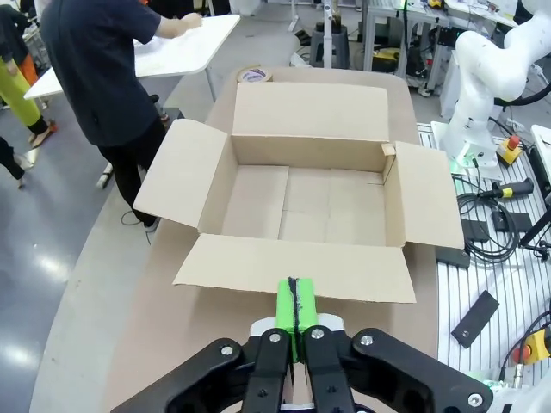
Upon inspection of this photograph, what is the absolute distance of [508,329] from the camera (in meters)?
0.584

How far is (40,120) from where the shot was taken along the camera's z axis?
2193mm

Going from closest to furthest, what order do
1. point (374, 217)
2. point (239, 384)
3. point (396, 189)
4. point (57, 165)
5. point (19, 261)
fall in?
point (239, 384) → point (396, 189) → point (374, 217) → point (19, 261) → point (57, 165)

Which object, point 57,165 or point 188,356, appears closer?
point 188,356

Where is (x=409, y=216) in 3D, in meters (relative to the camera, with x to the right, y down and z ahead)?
(0.234, 0.009, 0.505)

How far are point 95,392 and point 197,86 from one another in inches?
95.29

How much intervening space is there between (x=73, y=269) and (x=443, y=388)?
1.994 meters

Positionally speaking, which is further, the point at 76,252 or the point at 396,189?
the point at 76,252

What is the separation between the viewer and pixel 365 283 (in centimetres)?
41.2

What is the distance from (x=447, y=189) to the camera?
53.9cm

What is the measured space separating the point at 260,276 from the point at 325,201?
0.966 feet

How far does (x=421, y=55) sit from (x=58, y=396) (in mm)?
3682

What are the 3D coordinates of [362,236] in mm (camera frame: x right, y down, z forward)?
(177, 50, 610)

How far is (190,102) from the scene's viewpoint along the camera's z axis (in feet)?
7.856

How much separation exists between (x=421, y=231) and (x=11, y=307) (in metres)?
2.291

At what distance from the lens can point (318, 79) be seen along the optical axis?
0.933 m

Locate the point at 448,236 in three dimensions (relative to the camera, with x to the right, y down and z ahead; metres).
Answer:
(0.302, 0.043, 0.483)

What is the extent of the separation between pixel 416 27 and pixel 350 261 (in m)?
2.781

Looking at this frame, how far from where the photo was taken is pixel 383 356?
91 mm

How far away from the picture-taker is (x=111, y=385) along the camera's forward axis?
0.470 metres

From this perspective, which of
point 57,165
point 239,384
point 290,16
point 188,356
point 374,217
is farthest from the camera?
point 290,16

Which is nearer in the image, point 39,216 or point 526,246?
point 526,246

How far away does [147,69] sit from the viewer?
3.695ft
